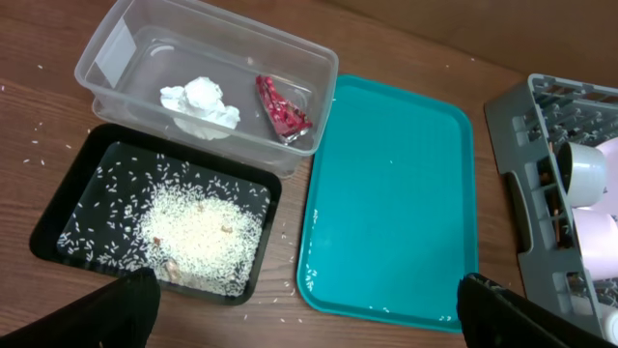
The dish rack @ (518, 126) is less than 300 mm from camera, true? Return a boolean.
False
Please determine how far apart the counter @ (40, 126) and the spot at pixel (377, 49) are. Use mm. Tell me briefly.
587 mm or so.
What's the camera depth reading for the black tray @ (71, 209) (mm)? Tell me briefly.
Depth: 407 mm.
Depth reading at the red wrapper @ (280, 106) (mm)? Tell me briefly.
Its depth is about 514 mm.
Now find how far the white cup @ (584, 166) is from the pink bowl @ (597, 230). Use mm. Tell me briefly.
Close to 101 mm.
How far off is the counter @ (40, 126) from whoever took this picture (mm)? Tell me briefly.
That's 434 mm.
